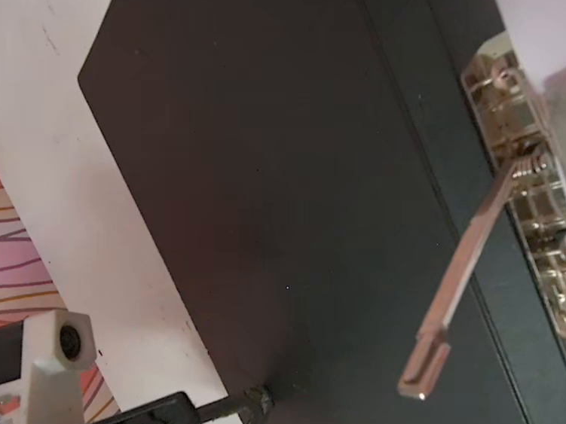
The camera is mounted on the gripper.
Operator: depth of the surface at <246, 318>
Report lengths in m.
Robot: 0.294 m.
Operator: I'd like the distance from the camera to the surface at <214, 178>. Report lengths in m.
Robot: 0.265 m.
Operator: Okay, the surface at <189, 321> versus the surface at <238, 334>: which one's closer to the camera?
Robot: The surface at <238, 334>.
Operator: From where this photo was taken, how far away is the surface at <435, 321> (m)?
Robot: 0.116 m.
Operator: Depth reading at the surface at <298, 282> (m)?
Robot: 0.243 m.
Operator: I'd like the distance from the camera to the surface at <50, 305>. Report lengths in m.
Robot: 0.666 m.
